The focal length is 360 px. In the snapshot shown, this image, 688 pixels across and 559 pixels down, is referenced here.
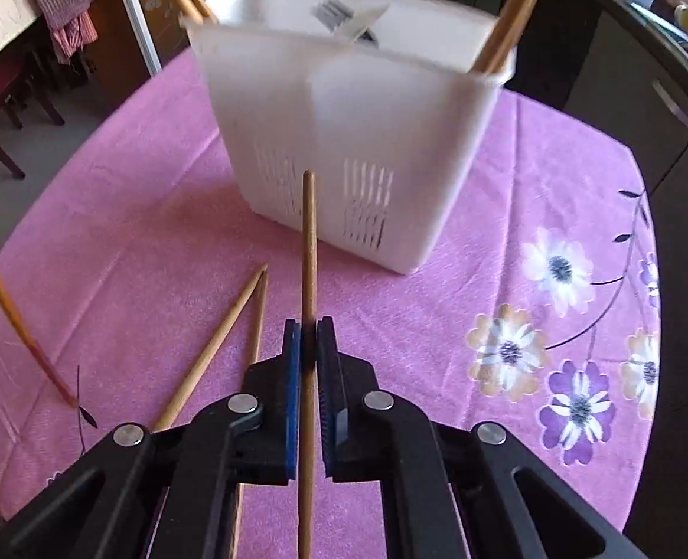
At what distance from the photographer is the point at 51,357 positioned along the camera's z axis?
20.4 centimetres

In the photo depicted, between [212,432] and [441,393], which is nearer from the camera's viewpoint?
[212,432]

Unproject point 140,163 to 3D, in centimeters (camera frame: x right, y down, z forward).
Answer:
(-18.6, -10.5, 28.6)

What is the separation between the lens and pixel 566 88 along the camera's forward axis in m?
0.774

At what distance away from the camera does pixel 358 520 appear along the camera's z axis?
176mm

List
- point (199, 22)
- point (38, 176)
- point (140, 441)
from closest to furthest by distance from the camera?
1. point (140, 441)
2. point (199, 22)
3. point (38, 176)

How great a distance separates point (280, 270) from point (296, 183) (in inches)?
2.66

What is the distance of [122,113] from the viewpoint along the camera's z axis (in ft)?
1.052

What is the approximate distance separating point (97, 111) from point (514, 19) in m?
1.997

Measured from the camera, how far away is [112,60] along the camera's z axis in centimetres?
97.8

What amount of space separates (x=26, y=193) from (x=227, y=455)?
6.054 feet

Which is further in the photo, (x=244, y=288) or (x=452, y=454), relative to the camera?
(x=244, y=288)

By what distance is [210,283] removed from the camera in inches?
9.34

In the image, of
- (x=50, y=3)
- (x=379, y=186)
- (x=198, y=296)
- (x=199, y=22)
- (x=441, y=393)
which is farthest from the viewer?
(x=50, y=3)

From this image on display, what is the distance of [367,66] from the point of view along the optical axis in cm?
11.2

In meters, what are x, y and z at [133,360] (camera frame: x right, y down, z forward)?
(-0.138, 0.058, 0.210)

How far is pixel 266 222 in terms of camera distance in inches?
10.22

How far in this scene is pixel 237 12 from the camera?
0.150 m

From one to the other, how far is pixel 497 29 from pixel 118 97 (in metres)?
1.600

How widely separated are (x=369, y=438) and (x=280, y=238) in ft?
0.638

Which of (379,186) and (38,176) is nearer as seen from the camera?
(379,186)

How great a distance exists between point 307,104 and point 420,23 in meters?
0.070

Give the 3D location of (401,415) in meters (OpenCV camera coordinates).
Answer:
(0.014, 0.031, 0.078)
